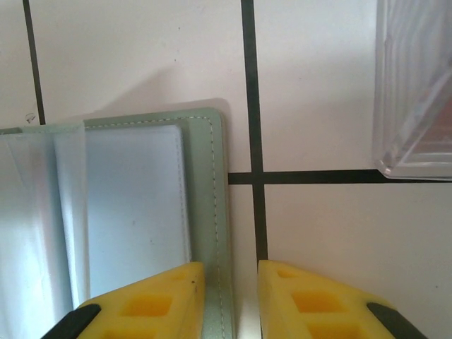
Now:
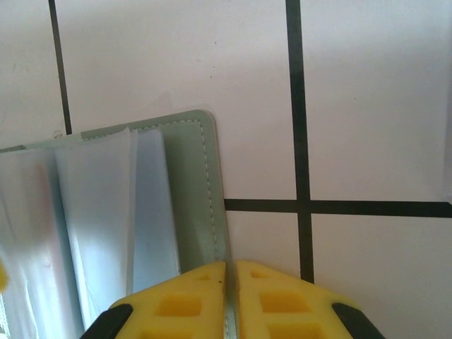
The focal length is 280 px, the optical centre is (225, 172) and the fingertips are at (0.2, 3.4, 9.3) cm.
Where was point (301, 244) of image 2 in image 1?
[256, 213]
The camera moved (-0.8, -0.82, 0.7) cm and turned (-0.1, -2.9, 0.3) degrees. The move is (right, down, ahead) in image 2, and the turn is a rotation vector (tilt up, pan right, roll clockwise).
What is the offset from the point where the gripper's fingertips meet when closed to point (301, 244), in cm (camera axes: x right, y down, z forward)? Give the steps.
In image 1: (256, 213)
Lens distortion: small
Corrected for the turn = (256, 213) rotated by (0.1, 2.9, -0.3) degrees = (271, 213)
Disparity in y = 213 − 244 = -31 px
Pixels from centre = 213 − 172 = 41 px
Depth = (focal length × move down − pixels from centre × move ahead) / disparity = (280 × (-0.82) − 41 × 0.7) / (-31) = (-229.6 − 28.7) / (-31) = -258.3 / (-31) = 8.3 cm
Right of the camera = (x − centre x) × depth / focal length = (301 − 225) × 8.3 / 280 = 2.3 cm
Down from the camera = (y − centre y) × depth / focal length = (244 − 172) × 8.3 / 280 = 2.1 cm
Offset = (right, down, depth) − fingertips = (2.3, 2.1, 8.3) − (0.2, 3.4, 9.3) = (2.1, -1.3, -1.0) cm
Would closing now pinch that exact spot? maybe
